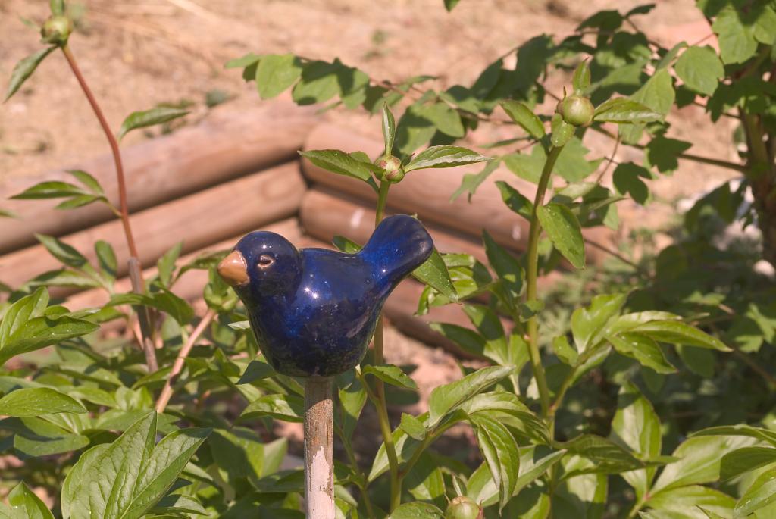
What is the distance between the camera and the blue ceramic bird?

0.751 metres

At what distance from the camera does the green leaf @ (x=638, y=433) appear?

0.998 metres

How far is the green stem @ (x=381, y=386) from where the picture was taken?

0.866 metres

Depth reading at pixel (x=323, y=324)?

0.751 metres

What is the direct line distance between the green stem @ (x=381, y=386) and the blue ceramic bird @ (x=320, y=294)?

0.135 metres

